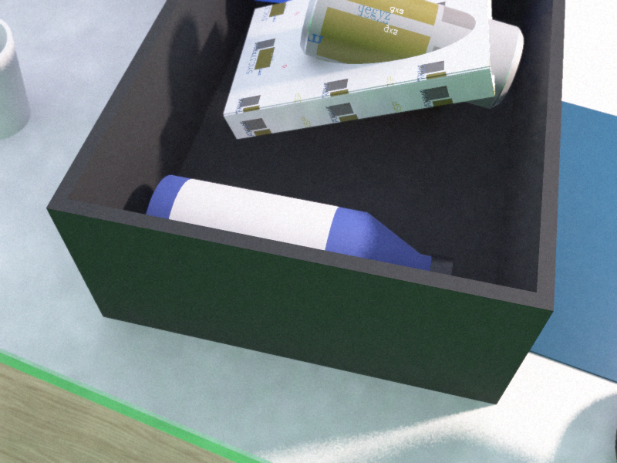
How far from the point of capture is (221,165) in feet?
1.727

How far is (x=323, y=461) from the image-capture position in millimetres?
399

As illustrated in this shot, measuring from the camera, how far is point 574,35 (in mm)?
619

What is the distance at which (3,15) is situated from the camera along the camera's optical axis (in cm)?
63.7

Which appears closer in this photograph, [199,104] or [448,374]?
[448,374]

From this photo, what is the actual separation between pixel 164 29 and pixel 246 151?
0.405ft

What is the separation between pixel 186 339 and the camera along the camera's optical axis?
44.5cm

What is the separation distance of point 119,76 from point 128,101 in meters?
0.196

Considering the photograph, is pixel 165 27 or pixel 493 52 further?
pixel 165 27

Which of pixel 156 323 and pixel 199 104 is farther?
pixel 199 104

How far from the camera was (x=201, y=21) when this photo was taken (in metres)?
0.507

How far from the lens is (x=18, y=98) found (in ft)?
1.740

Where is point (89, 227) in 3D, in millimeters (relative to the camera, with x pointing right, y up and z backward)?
(-117, 2, -362)

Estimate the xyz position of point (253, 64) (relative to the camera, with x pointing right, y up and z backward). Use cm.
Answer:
(-3.8, 11.6, -47.3)

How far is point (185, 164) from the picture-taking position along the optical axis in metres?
0.527

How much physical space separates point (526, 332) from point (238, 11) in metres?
0.387

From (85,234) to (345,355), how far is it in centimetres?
16.7
